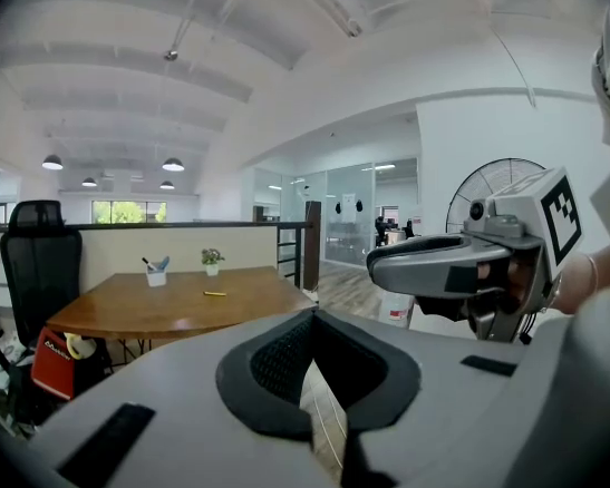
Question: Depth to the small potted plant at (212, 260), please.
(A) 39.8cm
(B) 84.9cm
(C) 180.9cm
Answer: B

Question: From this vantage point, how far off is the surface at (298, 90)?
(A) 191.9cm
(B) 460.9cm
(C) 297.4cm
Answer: A

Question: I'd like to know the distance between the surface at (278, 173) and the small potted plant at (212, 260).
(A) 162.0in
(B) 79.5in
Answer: A

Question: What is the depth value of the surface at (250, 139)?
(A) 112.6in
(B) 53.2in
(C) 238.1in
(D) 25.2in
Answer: A

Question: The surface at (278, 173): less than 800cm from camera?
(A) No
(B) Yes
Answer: B

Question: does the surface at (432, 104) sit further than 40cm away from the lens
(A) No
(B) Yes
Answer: B

